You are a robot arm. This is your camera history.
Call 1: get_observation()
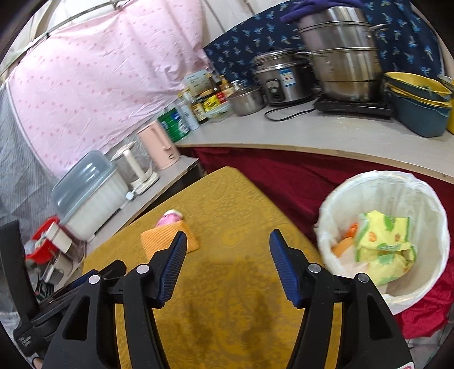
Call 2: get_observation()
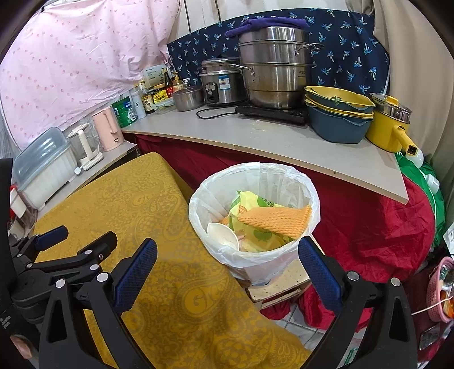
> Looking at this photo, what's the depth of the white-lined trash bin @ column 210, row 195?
40.2 cm
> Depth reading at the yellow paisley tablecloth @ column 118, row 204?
40.7 cm
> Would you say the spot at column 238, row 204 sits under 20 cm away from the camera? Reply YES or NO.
NO
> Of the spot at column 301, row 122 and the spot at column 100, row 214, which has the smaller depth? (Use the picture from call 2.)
The spot at column 100, row 214
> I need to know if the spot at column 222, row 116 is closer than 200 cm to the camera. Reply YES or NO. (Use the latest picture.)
YES
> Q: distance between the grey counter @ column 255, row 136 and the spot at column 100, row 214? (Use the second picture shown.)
50.5 cm
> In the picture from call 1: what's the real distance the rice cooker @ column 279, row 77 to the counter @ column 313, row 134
35.1 cm
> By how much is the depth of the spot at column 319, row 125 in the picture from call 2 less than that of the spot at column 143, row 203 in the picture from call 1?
23.0 cm
